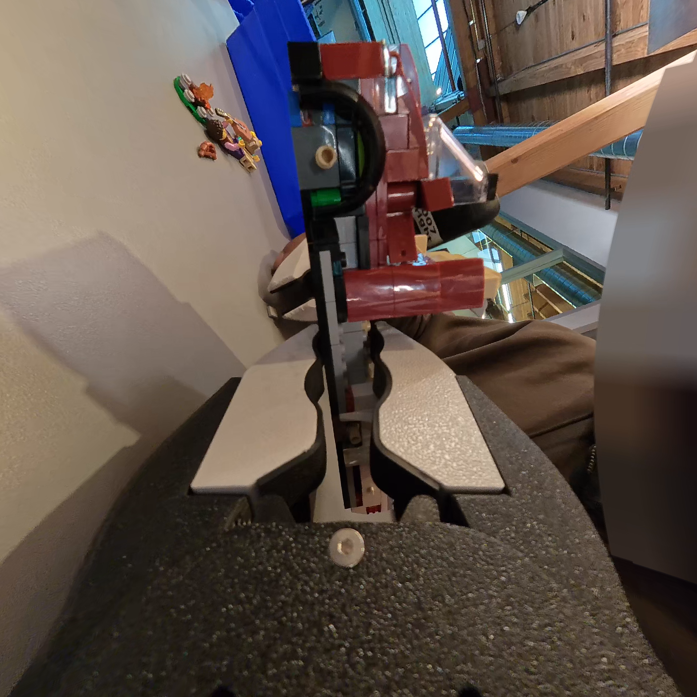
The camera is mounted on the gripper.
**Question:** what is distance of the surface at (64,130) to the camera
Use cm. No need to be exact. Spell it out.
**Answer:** Twelve centimetres

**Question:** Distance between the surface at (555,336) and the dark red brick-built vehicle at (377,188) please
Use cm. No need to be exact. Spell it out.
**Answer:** Thirty-seven centimetres

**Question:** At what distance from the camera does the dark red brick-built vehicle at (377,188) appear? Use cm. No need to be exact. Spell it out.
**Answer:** Nine centimetres

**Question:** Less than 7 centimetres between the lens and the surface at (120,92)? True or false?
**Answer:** False

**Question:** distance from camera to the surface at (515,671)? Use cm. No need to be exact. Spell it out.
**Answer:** Four centimetres

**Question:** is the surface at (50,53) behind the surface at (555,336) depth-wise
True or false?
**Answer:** False

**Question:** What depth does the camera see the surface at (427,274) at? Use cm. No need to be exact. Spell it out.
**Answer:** Ten centimetres

